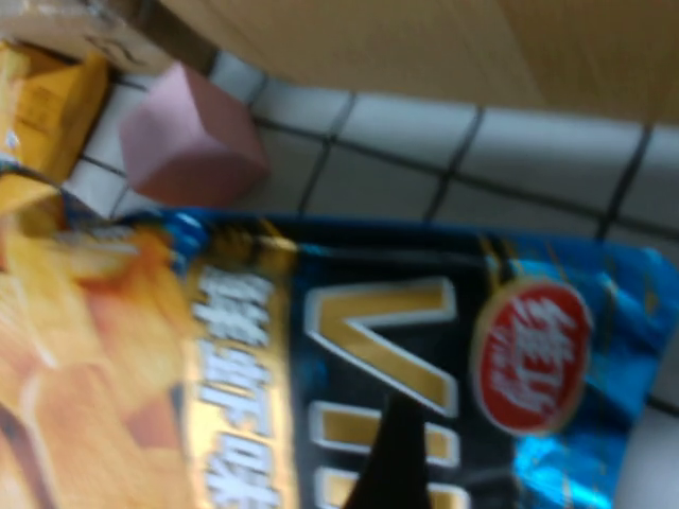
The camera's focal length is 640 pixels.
Operator: What distance is the pink block at pixel x=192, y=139 from the camera at?
Robot: 21.0 centimetres
Operator: From this vantage point, how far off is pixel x=289, y=57?
Robot: 21.7 centimetres
Operator: Distance of the pink block at pixel x=192, y=139 relative to pixel x=344, y=213?
Robot: 5.5 centimetres
